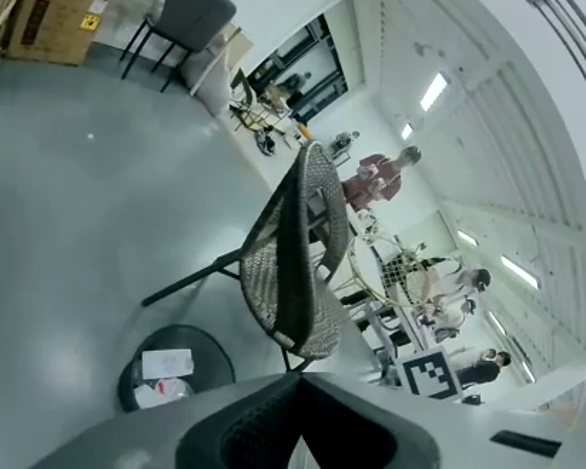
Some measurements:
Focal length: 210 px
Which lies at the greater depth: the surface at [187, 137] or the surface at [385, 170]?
the surface at [385, 170]
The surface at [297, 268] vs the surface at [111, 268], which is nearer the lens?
the surface at [297, 268]
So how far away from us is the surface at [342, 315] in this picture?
1.7 metres
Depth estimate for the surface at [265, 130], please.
3.6 metres
